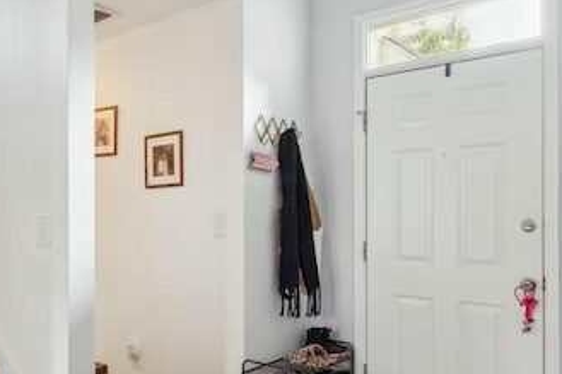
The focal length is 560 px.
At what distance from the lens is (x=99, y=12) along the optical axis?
3139mm

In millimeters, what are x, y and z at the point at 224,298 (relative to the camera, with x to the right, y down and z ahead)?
(-306, 596, 2948)

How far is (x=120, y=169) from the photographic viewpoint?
343 cm

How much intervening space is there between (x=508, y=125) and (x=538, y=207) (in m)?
0.42

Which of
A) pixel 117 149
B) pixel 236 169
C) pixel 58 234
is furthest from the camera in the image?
pixel 117 149

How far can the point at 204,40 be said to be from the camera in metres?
3.08

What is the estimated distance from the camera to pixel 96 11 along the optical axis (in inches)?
123

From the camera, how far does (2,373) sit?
2.21m

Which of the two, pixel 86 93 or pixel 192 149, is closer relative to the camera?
pixel 86 93

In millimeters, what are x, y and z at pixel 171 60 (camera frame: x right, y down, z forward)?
(-633, -719, 3210)

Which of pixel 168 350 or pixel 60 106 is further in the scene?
pixel 168 350

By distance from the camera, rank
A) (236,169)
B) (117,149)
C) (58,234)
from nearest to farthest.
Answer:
(58,234), (236,169), (117,149)

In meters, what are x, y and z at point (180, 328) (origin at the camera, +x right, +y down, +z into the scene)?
(-0.58, 0.81, 3.11)

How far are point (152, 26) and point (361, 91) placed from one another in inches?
50.2

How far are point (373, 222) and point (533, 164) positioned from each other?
854mm

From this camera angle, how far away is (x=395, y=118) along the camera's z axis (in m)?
3.15

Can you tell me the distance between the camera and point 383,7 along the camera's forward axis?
323cm

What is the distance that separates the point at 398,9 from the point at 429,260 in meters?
1.36

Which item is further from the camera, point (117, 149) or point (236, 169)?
point (117, 149)

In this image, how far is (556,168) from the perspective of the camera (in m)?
2.69

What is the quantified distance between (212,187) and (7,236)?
1.10 metres

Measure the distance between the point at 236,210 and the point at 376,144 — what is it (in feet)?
2.91

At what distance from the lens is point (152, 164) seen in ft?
10.7
